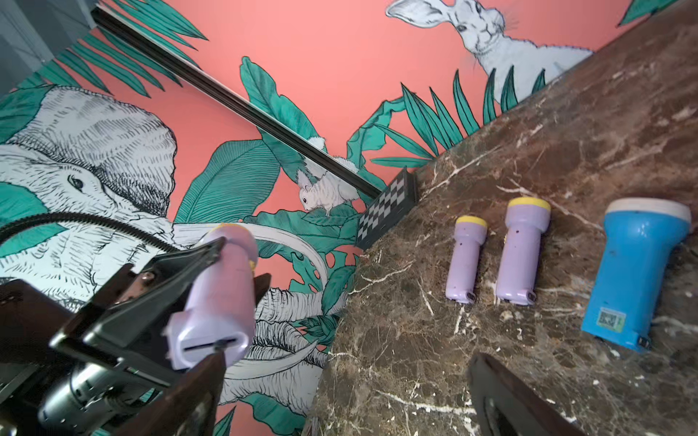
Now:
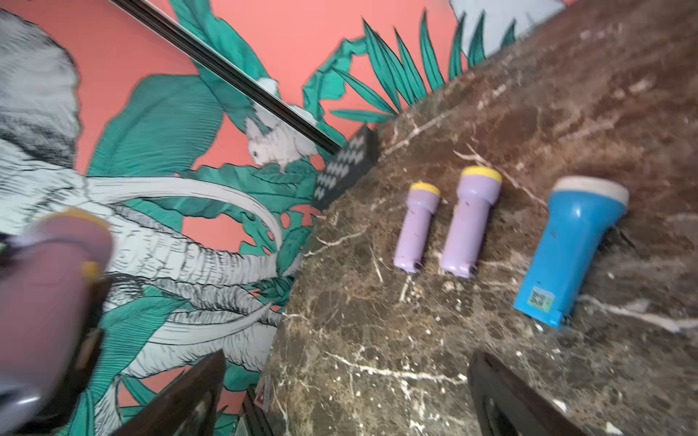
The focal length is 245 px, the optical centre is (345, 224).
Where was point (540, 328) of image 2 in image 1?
[616, 354]
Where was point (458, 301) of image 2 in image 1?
[519, 330]
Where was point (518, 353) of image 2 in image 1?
[595, 382]
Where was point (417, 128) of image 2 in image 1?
[456, 168]
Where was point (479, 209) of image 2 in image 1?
[530, 236]
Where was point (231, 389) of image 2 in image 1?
[277, 432]
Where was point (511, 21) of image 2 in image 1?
[541, 71]
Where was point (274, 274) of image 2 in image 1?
[319, 312]
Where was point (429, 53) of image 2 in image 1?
[463, 104]
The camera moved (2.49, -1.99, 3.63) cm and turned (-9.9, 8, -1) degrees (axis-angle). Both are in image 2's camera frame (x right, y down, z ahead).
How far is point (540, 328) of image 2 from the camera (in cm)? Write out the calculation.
Match in image 1: (616, 354)
Lens distortion: small, but non-square pixels can throw off triangulation
Estimated depth ≈ 22.2 cm
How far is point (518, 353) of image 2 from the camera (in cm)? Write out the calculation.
Match in image 1: (595, 382)
Lens distortion: small, but non-square pixels can throw off triangulation
Estimated depth ≈ 22.7 cm
